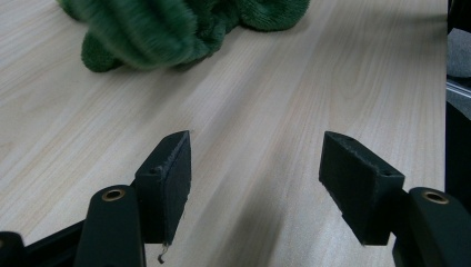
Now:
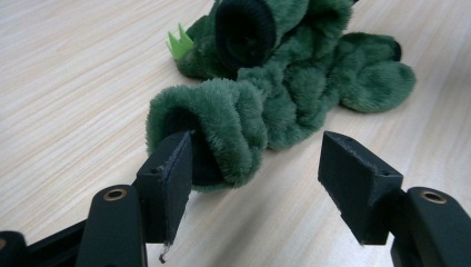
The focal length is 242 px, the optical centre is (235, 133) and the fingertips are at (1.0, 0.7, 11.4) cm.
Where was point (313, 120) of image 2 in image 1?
[213, 33]
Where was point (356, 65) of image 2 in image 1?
out of view
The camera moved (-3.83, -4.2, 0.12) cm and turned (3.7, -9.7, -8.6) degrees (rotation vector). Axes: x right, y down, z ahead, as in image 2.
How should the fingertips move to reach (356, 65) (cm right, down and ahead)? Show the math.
Match in image 1: out of view, so can't triangulate
Depth ≈ 18.2 cm
Right of the camera = (x - centre x) * depth / focal length = (356 - 235) * 18.2 / 242 = 9.1 cm
Down from the camera = (y - centre y) * depth / focal length = (65 - 133) * 18.2 / 242 = -5.1 cm
From the fingertips = (right, down, depth) - fingertips = (9.1, -5.1, 18.2) - (1.0, 0.7, 11.4) = (8.1, -5.8, 6.8) cm
Is that point where the fingertips would close? no
